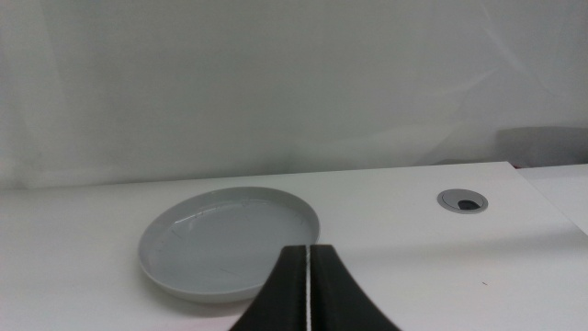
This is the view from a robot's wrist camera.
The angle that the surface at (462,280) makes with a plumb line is 90°.
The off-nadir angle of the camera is 66°.
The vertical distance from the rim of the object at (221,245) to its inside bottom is 0.5 in.
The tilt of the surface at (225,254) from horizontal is 2°.
